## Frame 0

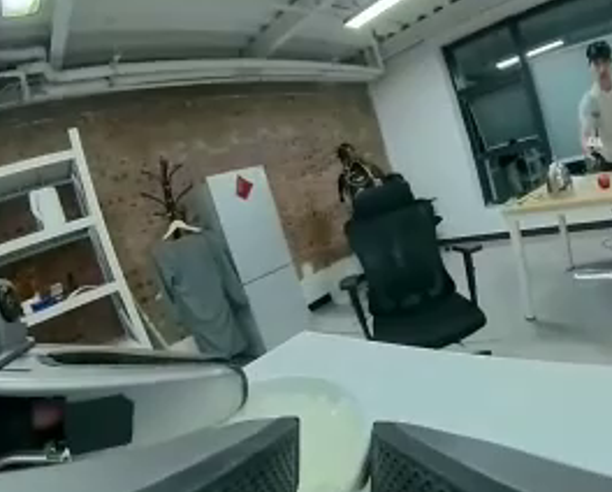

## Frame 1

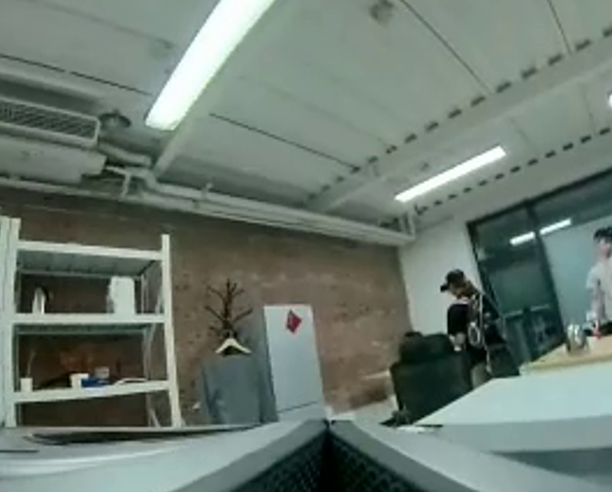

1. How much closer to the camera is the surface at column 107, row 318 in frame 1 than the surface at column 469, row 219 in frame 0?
7.7 ft.
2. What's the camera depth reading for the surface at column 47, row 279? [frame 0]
7.4 ft.
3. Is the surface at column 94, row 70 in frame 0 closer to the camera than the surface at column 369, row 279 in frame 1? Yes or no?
Yes.
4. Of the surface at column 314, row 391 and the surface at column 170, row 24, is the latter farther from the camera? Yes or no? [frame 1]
No.
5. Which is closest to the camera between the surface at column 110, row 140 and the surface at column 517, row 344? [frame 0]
The surface at column 517, row 344.
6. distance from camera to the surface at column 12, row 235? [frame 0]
7.2 ft.
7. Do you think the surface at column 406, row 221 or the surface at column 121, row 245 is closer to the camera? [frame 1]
The surface at column 121, row 245.
